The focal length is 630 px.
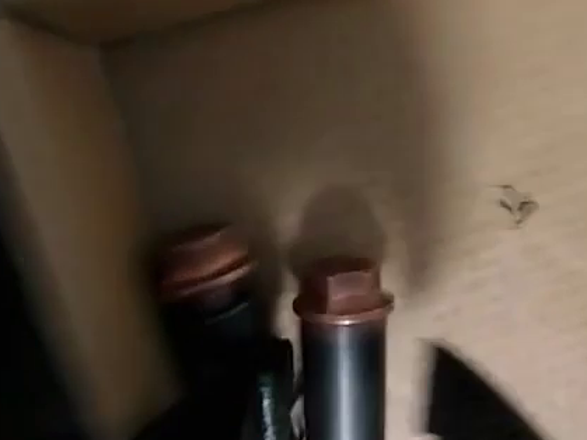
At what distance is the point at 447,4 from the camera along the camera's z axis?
14.0cm

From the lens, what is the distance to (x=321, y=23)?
0.14 m

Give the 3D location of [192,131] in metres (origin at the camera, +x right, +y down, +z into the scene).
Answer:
(-0.021, -0.019, 0.136)

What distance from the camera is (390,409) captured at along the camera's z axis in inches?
5.86

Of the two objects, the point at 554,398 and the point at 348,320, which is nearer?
the point at 348,320

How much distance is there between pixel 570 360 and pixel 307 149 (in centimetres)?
8.4

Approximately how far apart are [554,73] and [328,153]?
5.5 centimetres

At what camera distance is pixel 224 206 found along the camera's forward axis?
138 mm

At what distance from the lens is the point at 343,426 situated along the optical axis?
11.9 cm

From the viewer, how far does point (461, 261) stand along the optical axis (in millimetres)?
146

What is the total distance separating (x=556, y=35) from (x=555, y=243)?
4.8 centimetres

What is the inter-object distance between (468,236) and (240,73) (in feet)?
0.21

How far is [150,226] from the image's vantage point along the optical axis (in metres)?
0.14

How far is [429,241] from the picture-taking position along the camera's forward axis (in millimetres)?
145

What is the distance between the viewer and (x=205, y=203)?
13.7 cm

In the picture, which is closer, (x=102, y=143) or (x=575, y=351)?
(x=102, y=143)

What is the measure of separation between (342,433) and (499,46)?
0.09 metres

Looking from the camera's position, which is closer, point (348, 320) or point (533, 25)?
point (348, 320)

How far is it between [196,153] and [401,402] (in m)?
0.07

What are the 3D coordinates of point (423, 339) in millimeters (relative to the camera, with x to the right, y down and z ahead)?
(31, 28, 147)

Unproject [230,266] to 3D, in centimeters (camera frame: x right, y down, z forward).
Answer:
(-1.2, 0.9, 12.0)
